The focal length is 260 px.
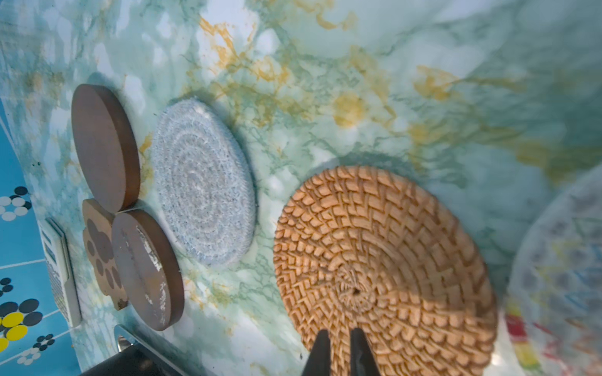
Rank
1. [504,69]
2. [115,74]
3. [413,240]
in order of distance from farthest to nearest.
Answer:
1. [115,74]
2. [413,240]
3. [504,69]

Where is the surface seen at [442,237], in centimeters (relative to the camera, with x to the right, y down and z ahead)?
(5.1, 1.7, 8.6)

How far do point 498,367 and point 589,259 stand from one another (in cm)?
5.1

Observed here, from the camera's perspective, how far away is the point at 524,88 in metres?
0.069

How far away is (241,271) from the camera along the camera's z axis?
0.179 meters

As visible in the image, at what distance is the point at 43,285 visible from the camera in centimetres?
65.9

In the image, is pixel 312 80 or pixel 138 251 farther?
pixel 138 251

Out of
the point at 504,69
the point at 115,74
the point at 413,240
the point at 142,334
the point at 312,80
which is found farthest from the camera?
the point at 142,334

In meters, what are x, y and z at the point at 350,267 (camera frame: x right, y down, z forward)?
(0.023, 0.034, 0.115)

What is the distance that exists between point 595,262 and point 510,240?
0.021 meters

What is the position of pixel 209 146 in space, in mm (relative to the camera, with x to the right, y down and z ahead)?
(-53, -23, 165)

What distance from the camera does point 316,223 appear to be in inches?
4.88

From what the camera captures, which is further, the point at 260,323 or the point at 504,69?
the point at 260,323

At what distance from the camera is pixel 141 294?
0.270 metres

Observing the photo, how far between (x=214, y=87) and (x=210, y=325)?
174 mm

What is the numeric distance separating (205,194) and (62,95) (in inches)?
10.76

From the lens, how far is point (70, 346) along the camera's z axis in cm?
69.6

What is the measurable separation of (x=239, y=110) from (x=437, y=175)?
0.110 m

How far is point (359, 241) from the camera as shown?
0.359ft

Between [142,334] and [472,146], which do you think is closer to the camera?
[472,146]

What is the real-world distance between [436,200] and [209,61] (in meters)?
0.144

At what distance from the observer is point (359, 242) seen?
110 millimetres

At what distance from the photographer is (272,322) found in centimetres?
16.8
